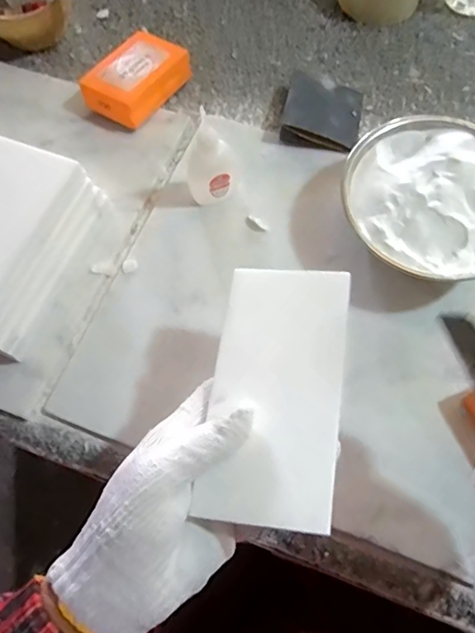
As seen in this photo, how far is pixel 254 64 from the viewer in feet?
1.74

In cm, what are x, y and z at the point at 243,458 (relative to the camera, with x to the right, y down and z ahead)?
(0.4, 7.8, 28.8)

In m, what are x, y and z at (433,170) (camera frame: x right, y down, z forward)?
(0.154, -0.115, 0.396)

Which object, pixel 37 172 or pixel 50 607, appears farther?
pixel 37 172

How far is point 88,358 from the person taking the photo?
41.5 cm

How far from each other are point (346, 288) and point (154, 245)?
0.637ft

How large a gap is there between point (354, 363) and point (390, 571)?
0.479 feet

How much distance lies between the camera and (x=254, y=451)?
0.29m

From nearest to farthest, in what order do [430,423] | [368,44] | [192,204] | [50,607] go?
[50,607], [430,423], [192,204], [368,44]

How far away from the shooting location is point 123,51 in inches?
19.77

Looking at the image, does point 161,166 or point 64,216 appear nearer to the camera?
point 64,216

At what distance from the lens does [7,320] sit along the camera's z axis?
394mm

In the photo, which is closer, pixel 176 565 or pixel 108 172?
pixel 176 565

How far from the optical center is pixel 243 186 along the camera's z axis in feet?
1.52

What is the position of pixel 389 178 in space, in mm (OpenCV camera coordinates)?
(120, -109, 398)

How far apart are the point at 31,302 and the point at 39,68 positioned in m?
0.28

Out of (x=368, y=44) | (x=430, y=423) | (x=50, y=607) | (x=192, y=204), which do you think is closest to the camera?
(x=50, y=607)

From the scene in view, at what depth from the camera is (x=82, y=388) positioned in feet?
1.34

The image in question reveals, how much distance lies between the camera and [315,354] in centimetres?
30.4

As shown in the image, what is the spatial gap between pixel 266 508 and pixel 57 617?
0.366 feet

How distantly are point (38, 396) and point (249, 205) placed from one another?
23.2 cm

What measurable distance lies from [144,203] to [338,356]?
0.824 feet

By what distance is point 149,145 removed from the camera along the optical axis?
49.1 centimetres
